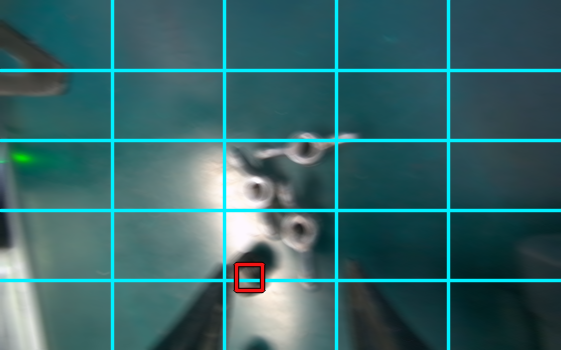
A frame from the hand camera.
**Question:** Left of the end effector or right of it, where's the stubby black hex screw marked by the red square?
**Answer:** Left

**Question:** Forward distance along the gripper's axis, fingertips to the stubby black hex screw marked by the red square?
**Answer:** 12 mm

